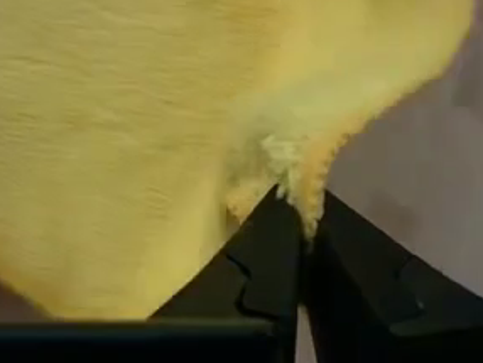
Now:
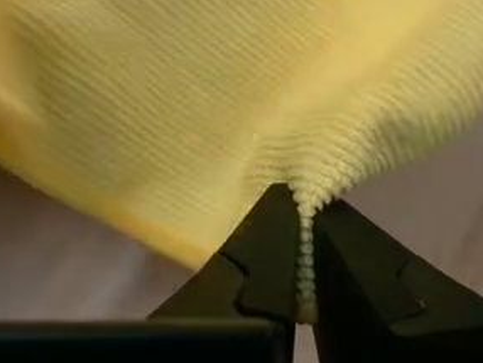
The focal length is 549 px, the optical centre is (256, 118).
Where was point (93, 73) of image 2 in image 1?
[41, 225]
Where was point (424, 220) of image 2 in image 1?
hidden
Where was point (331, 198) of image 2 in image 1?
on the gripper
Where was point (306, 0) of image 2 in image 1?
[172, 145]
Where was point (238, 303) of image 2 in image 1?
on the gripper
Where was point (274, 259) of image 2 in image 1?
on the gripper
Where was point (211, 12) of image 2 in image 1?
[110, 169]
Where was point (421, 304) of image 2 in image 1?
on the gripper
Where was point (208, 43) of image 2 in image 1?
[112, 188]
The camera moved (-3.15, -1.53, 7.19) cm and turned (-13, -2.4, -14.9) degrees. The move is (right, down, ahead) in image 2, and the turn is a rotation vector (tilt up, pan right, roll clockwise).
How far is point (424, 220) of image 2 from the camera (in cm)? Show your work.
In image 1: hidden, so can't triangulate
Depth ≈ 17.4 cm
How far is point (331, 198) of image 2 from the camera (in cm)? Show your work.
In image 1: it moves with the camera, so can't triangulate
Depth ≈ 9.8 cm
